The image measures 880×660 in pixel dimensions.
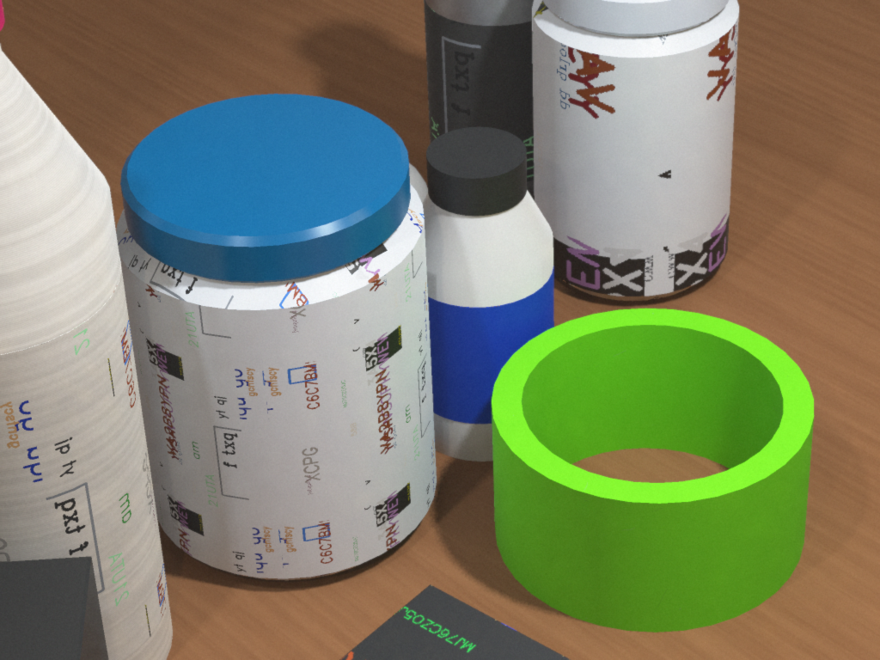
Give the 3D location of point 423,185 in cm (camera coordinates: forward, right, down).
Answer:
(78.0, -0.6, -5.1)

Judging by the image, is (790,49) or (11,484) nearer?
(11,484)

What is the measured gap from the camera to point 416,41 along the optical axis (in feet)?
3.064

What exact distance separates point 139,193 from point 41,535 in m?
0.099

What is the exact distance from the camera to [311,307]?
23.59 inches

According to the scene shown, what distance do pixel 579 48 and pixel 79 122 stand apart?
0.256m

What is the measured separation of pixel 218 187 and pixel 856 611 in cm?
21.9

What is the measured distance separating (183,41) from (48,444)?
40.9 centimetres

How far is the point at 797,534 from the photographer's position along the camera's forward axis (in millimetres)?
649

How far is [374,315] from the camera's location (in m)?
0.613

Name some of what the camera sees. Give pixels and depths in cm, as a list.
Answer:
- jar (280, 333): 60.2 cm

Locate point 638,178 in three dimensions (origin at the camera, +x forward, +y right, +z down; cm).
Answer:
(73.7, 6.6, -5.0)

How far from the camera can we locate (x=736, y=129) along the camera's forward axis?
86.6 cm

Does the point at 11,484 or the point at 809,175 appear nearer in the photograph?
the point at 11,484

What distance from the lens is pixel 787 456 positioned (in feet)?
2.047

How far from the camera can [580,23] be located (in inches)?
28.13

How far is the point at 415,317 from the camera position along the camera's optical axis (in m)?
0.632

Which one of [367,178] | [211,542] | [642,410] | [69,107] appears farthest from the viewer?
[69,107]
